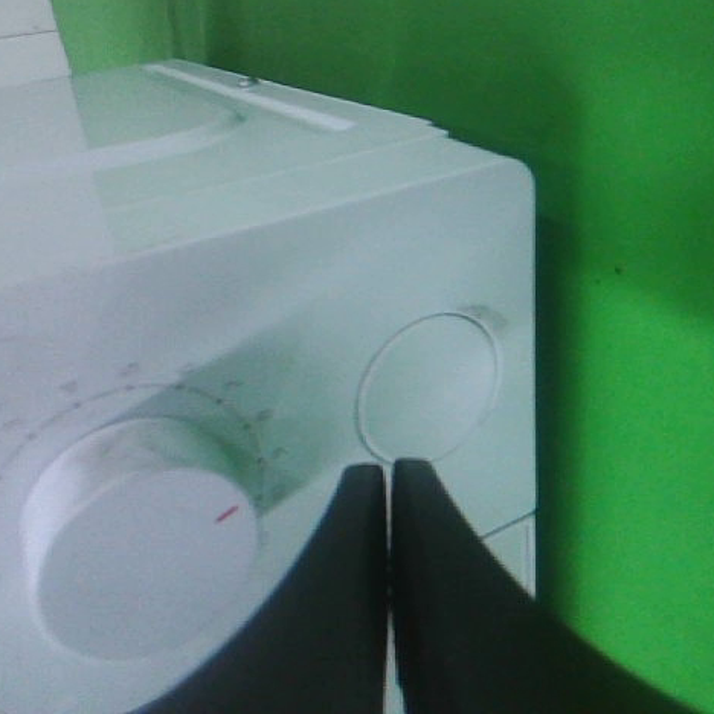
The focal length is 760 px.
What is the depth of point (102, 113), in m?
0.243
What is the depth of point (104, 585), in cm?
12.2
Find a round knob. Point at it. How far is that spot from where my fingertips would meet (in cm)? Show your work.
Where the fingertips would meet: at (373, 519), depth ≈ 12.0 cm
Round knob: at (138, 530), depth ≈ 12.0 cm
Ahead = object depth - fingertip depth = 12.0 - 12.0 = 0.0 cm
Right of the fingertips ≈ -3.7 cm
Down from the fingertips ≈ 0.2 cm
Total distance = √(ahead² + right² + down²) = √(0.0² + (-3.7)² + 0.2²) = 3.7 cm
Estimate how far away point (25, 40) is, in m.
0.759
